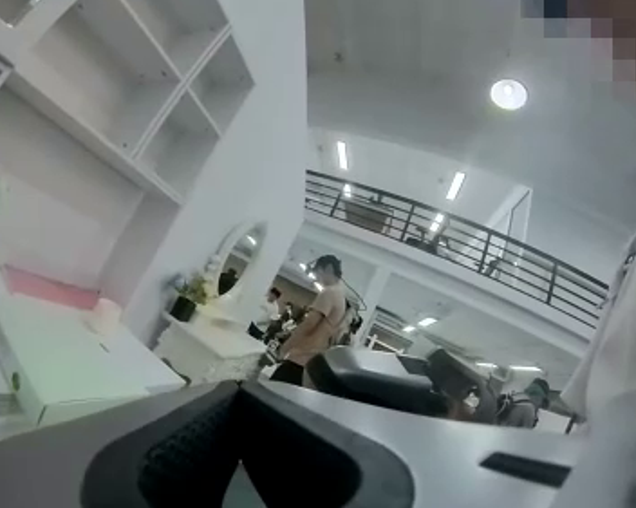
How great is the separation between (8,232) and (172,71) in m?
0.72

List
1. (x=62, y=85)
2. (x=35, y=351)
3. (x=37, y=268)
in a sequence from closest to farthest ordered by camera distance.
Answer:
(x=35, y=351), (x=62, y=85), (x=37, y=268)

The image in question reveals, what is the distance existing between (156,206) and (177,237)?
0.34m

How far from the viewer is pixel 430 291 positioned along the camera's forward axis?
4.79 m

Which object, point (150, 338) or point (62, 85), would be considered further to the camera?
point (150, 338)

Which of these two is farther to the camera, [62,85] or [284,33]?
[284,33]

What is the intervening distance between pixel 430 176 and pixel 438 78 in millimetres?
1785

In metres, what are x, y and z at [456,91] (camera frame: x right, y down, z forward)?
(2.659, -2.879, 4.582)

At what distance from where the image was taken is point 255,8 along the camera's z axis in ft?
3.63

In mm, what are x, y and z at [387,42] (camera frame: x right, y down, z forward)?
(1406, -3606, 4175)

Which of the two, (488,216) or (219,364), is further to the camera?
(488,216)

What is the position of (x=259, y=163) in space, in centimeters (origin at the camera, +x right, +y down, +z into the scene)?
(-36.2, -59.0, 168.7)

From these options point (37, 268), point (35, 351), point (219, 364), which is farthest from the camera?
point (219, 364)

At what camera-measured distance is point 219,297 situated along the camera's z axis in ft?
5.19

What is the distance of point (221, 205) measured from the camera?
1.47 meters

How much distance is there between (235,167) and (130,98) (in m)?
0.78

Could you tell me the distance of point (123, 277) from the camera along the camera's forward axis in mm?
839

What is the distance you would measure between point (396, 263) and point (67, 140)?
4.58 m

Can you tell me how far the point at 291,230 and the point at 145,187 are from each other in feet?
6.16

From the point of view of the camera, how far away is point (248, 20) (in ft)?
3.61

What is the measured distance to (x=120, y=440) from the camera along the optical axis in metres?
0.05

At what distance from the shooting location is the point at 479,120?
4.56 m

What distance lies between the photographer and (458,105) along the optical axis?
4.60m
